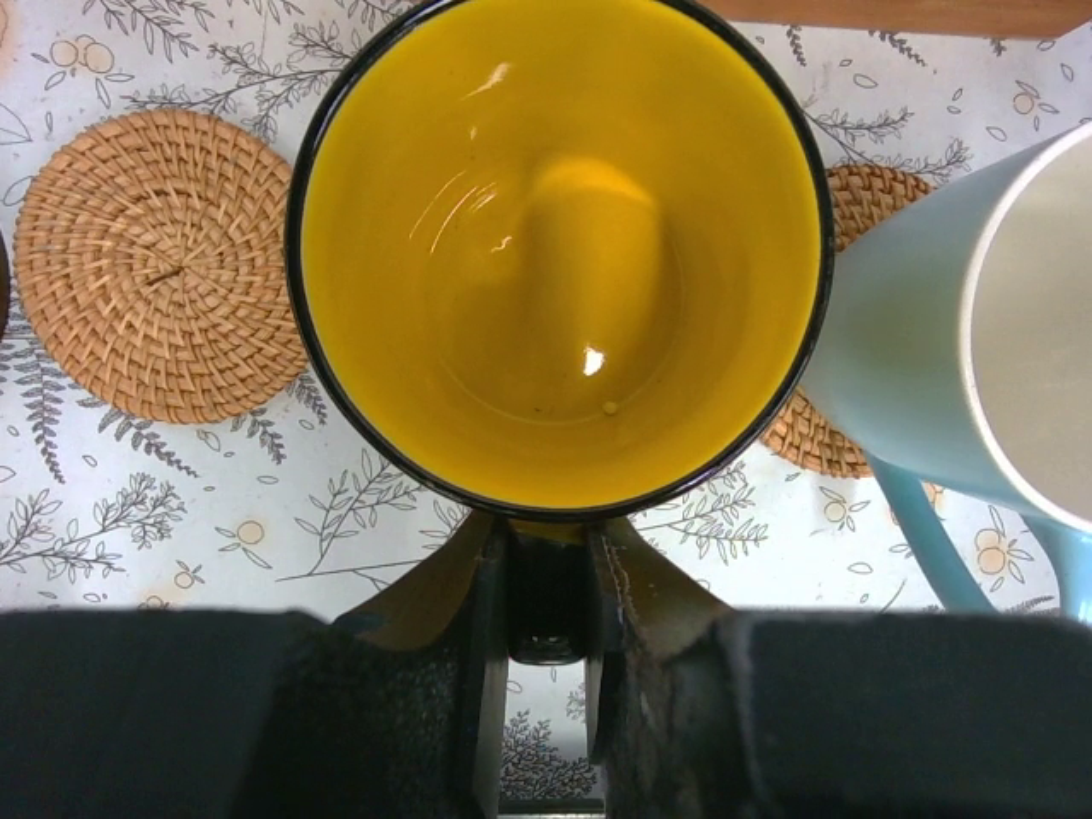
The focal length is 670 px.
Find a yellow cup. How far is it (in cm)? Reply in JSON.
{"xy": [563, 234], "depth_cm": 14.1}
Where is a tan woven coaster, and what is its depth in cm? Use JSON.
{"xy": [149, 229], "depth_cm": 20.8}
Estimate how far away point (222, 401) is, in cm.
21.5
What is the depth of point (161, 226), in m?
0.21
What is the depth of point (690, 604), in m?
0.08
